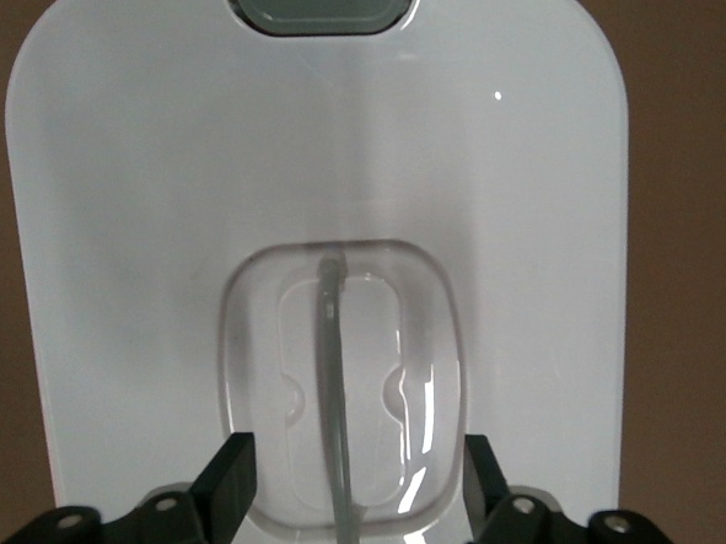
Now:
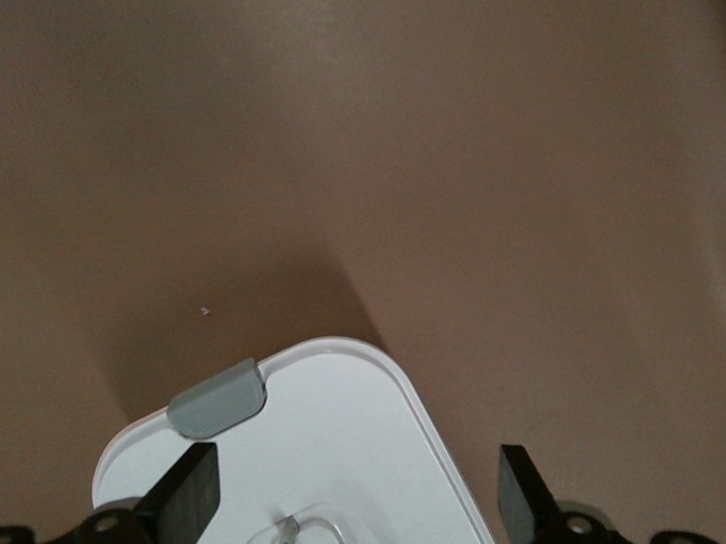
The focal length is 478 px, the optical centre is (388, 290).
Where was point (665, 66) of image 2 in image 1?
out of view
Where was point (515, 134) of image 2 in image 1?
out of view
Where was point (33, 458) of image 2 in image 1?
out of view
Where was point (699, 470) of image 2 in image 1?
out of view
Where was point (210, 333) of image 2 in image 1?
hidden
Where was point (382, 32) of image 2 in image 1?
out of view
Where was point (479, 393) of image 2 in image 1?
hidden
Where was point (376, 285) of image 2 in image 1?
hidden
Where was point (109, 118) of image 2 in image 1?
out of view
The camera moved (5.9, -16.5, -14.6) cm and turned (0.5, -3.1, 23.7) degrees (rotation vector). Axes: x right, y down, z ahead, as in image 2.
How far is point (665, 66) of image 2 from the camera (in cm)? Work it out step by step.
Match in image 1: out of view, so can't triangulate
Depth by eye ~ 44.6 cm
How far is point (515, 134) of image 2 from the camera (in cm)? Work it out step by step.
Match in image 1: out of view, so can't triangulate
Depth by eye ~ 44.9 cm
